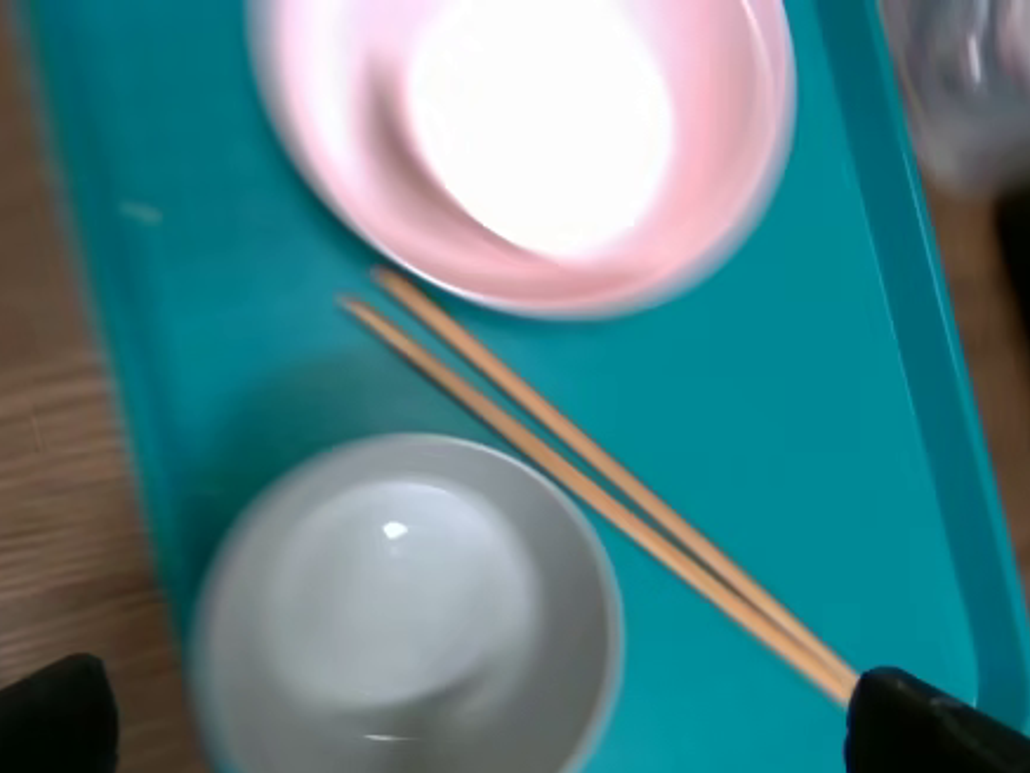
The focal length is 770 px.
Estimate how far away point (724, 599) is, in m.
0.28
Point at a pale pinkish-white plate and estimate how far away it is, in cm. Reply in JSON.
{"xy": [538, 140], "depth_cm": 27.9}
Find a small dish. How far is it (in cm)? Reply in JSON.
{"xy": [406, 637], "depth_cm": 26.3}
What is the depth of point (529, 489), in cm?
23.5
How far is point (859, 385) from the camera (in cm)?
30.6
